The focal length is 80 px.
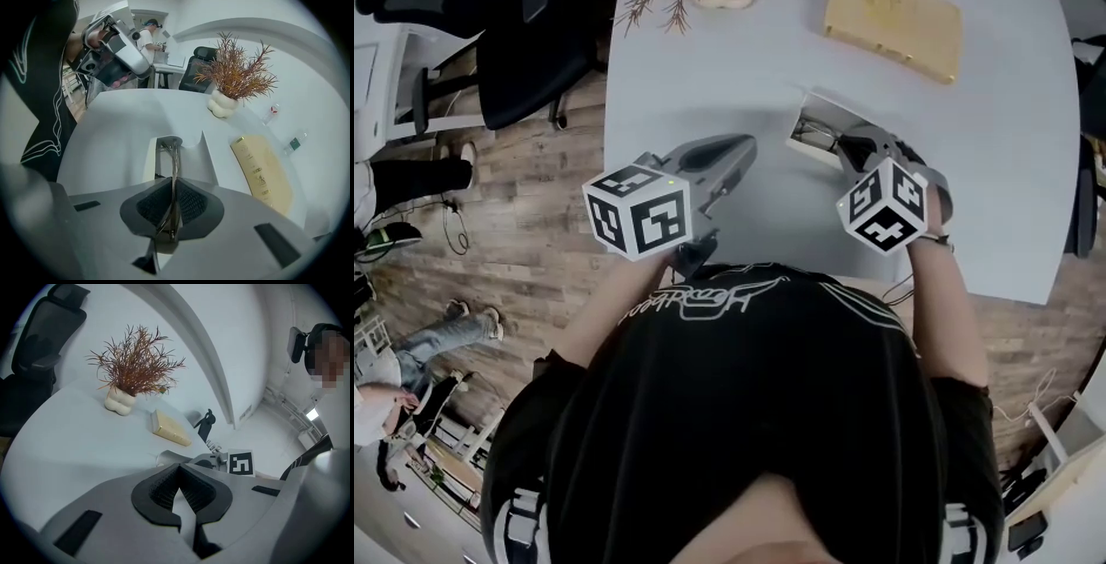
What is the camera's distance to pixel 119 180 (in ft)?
0.345

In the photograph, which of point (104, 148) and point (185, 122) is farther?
point (185, 122)

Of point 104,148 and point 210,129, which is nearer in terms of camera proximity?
point 104,148

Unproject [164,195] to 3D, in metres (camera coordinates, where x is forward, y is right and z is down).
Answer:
(0.083, -0.012, 0.066)

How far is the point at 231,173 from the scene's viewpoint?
14.8 cm

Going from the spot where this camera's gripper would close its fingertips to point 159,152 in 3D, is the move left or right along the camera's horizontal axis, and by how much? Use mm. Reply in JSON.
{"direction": "left", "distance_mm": 21}

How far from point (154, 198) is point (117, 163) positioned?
96mm

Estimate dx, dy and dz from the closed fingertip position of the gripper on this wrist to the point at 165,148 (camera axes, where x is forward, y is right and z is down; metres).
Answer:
(0.049, -0.011, -0.034)

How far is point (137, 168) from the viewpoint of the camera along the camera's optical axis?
124mm

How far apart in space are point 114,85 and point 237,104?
0.352 metres

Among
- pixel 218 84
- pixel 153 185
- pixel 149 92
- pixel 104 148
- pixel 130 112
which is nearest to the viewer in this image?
pixel 153 185

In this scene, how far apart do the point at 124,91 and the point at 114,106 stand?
121 mm

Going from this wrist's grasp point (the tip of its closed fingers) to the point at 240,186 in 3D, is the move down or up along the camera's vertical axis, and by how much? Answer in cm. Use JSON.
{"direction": "down", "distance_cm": 4.7}

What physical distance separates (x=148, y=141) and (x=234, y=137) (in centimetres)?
25.2

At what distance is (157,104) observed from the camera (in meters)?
0.257

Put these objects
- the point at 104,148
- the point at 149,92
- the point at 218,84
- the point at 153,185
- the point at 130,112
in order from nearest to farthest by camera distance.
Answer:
the point at 153,185 → the point at 104,148 → the point at 130,112 → the point at 218,84 → the point at 149,92

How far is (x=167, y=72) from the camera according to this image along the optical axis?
876mm

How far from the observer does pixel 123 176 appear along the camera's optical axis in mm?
110

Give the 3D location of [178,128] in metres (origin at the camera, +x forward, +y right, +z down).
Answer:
(0.204, 0.009, -0.025)

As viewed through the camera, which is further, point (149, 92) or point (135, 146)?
point (149, 92)

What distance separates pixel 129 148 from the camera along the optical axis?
0.143 metres

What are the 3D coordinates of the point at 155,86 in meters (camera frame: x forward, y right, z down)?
(1.326, -0.340, -0.931)

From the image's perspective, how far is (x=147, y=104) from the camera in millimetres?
246

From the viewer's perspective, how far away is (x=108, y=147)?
0.133m

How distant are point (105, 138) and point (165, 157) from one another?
133mm

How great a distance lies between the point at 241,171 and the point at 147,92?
0.407m

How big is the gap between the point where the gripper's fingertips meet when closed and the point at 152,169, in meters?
0.027
